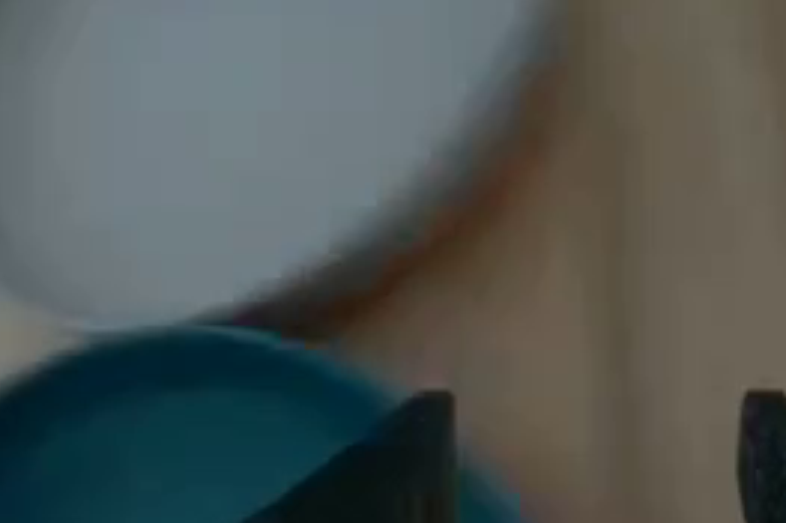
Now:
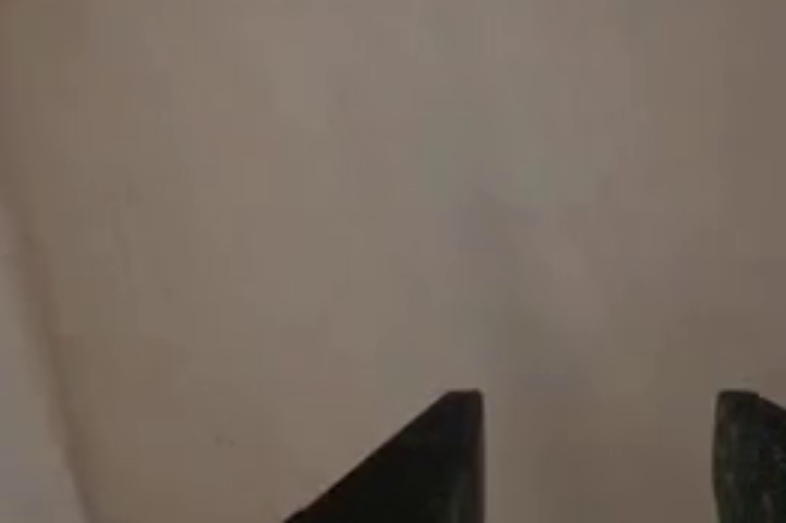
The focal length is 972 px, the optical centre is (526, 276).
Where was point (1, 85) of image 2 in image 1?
out of view
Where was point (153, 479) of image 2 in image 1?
out of view
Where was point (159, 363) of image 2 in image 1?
out of view
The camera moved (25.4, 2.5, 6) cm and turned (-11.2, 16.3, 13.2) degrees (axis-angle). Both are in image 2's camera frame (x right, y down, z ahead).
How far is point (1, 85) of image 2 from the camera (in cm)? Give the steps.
In image 1: out of view, so can't triangulate
Depth ~ 14.3 cm
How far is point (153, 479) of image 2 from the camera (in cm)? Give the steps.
In image 1: out of view, so can't triangulate
Depth ~ 13.4 cm
